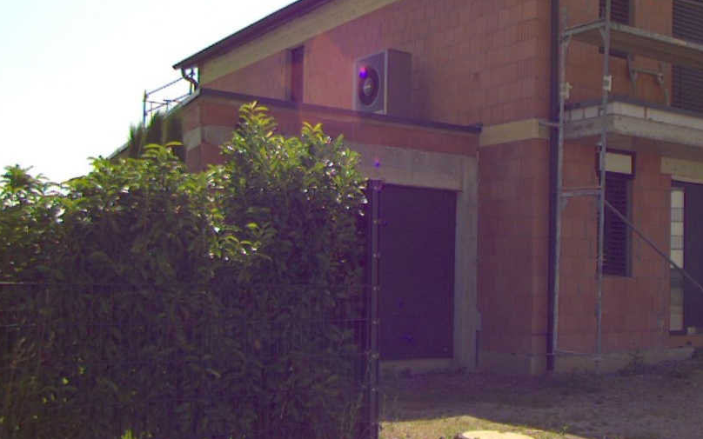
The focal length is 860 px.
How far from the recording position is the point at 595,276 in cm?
1191

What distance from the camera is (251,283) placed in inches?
201

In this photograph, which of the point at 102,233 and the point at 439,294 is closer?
the point at 102,233

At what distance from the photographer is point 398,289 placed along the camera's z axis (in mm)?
11613

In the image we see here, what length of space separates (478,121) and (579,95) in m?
1.42

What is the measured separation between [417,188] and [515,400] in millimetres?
3661

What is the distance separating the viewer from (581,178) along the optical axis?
1179 cm

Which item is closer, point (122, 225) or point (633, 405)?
point (122, 225)

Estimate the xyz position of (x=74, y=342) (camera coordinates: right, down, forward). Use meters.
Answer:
(-1.47, 0.63, 4.60)

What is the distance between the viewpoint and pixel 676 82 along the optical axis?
1316cm

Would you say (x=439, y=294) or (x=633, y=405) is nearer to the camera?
(x=633, y=405)

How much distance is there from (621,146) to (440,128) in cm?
270

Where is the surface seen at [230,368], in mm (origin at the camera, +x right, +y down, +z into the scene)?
(-704, 835, 4997)

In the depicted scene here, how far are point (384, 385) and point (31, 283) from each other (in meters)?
6.11

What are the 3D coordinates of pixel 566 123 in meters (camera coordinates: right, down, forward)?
(2.83, -1.20, 11.15)

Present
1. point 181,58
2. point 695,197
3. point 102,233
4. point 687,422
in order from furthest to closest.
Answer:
1. point 181,58
2. point 695,197
3. point 687,422
4. point 102,233

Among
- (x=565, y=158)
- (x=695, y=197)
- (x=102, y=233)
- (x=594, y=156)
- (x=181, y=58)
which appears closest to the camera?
(x=102, y=233)

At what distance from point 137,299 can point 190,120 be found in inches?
223

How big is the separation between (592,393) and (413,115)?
423 cm

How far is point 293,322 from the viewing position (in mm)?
5281

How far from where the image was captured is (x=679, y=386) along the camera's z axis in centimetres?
995

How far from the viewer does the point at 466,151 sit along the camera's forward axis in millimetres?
12071

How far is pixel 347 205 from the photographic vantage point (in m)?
5.48
